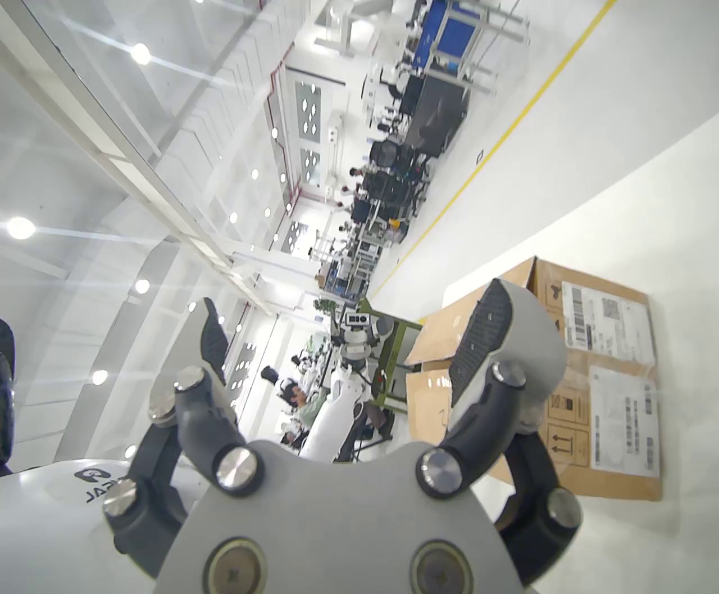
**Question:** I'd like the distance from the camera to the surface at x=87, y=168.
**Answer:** 2.58 m

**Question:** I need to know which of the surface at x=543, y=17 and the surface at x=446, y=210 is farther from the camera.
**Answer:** The surface at x=446, y=210

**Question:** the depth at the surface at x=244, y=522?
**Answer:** 0.05 m

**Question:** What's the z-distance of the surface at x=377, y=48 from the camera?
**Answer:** 4.08 m

